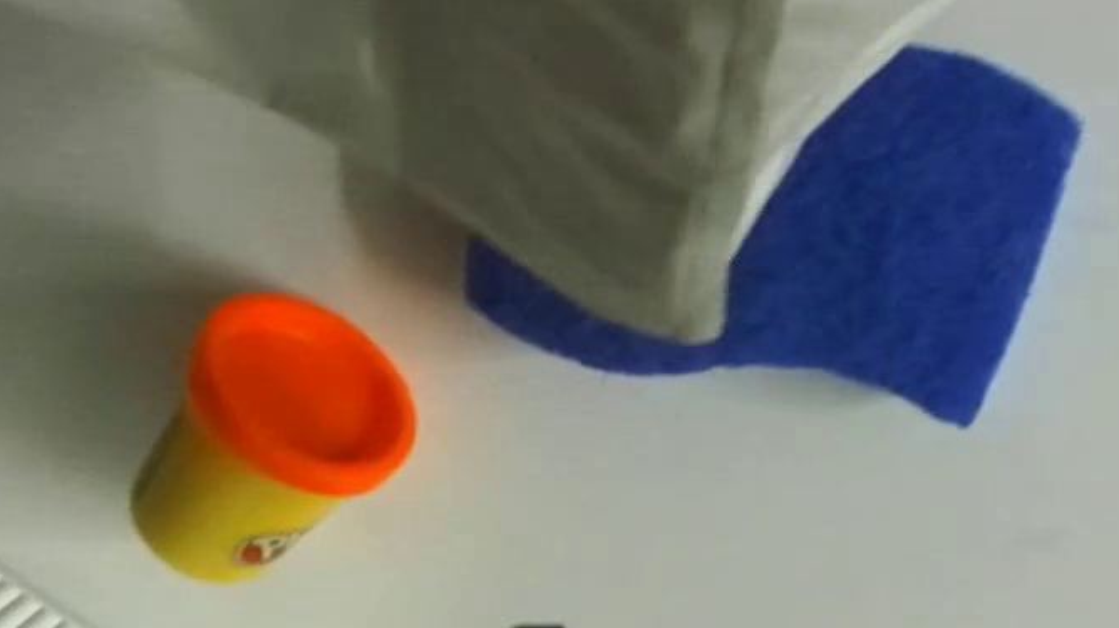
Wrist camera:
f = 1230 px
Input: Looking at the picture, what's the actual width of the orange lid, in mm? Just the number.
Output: 49
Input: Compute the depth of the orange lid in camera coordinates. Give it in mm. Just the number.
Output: 265
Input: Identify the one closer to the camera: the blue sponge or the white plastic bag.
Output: white plastic bag
